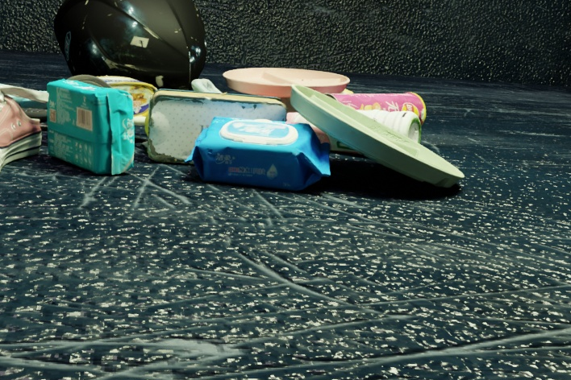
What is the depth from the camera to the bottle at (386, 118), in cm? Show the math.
Edge pixels: (286, 122), (419, 118)
Real size across the line of sight ≈ 19.1 cm
Apparent size = √((419 − 286)² + (122 − 118)²) = 133 px
Focal length ≈ 740 px
Distance = focal length × real size ÷ apparent size = 740 × 19.1 ÷ 133 = 106.3 cm
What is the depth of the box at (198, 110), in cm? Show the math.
Edge pixels: (146, 121), (284, 121)
Real size across the line of sight ≈ 17.0 cm
Apparent size = 284 − 146 = 138 px
Distance = focal length × real size ÷ apparent size = 740 × 17.0 ÷ 138 = 91.2 cm
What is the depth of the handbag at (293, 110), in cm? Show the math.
Edge pixels: (283, 104), (353, 93)
Real size across the line of sight ≈ 13.5 cm
Apparent size = √((353 − 283)² + (104 − 93)²) = 71 px
Distance = focal length × real size ÷ apparent size = 740 × 13.5 ÷ 71 = 140.7 cm
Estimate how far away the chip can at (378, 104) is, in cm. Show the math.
Edge pixels: (330, 94), (426, 115)
Real size across the line of sight ≈ 16.9 cm
Apparent size = √((426 − 330)² + (115 − 94)²) = 98 px
Distance = focal length × real size ÷ apparent size = 740 × 16.9 ÷ 98 = 127.6 cm
